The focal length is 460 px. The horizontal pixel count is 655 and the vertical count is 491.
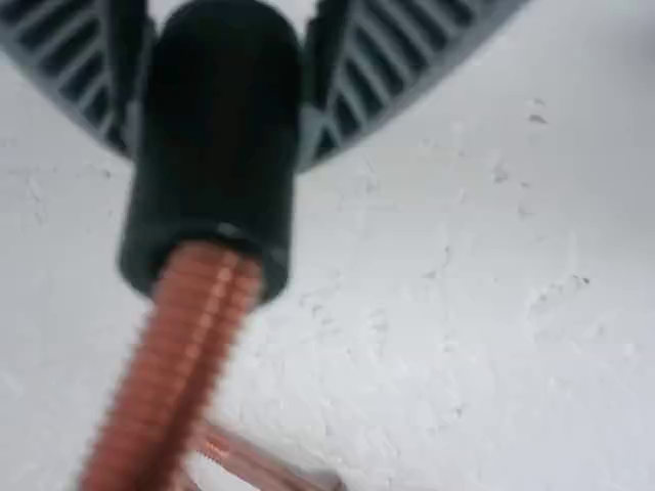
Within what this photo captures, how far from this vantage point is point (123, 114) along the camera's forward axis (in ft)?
0.299

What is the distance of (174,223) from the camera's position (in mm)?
77

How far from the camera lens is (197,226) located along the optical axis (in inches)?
3.00

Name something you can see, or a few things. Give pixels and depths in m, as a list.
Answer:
- black sleeve (215, 142): 0.082 m

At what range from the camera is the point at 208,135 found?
0.083 meters
